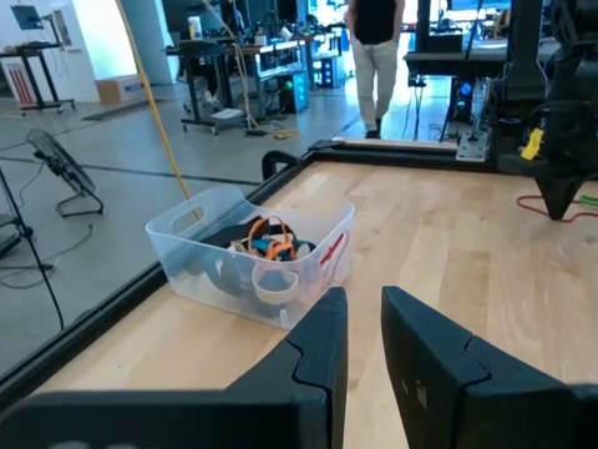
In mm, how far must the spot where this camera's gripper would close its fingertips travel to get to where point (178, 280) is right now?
353

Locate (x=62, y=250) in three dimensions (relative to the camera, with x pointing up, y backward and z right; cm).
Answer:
(-14.6, -237.2, -134.4)

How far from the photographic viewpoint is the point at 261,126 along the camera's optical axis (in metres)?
4.526

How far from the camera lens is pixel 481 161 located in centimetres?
69.5

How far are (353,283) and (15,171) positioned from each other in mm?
4307

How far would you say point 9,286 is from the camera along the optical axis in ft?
6.808

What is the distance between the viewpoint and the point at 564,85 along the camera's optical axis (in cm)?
43.6

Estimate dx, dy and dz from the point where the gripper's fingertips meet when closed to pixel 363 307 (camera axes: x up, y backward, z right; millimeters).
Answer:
(-63, -295, 48)

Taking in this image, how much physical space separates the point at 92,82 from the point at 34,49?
711 mm

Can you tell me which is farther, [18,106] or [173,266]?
[18,106]

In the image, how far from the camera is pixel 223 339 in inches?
14.92

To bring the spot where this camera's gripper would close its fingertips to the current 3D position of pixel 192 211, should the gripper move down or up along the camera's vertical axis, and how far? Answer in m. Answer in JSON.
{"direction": "up", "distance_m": 0.036}

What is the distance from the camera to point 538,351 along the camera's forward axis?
0.328 m

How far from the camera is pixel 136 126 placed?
5.087 metres

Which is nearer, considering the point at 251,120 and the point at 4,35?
the point at 251,120

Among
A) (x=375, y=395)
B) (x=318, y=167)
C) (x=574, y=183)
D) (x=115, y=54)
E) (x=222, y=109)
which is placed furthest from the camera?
(x=115, y=54)

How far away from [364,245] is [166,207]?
252.3 centimetres

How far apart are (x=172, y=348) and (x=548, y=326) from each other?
0.345 meters

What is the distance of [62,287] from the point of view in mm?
2018

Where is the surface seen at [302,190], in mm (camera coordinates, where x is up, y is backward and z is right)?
(59, -702, 7)

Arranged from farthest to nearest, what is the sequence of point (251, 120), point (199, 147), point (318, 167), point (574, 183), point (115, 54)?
point (115, 54) > point (251, 120) > point (199, 147) > point (318, 167) > point (574, 183)

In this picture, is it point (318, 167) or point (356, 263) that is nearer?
point (356, 263)

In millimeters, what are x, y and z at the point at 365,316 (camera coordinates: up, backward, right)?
(-90, -391, 66)

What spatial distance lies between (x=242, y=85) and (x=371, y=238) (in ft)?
15.540

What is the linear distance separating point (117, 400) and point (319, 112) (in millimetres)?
5041

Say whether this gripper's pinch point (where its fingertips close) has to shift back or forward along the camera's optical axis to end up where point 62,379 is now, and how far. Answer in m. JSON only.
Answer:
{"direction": "forward", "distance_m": 0.245}

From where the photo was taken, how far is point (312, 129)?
4264 millimetres
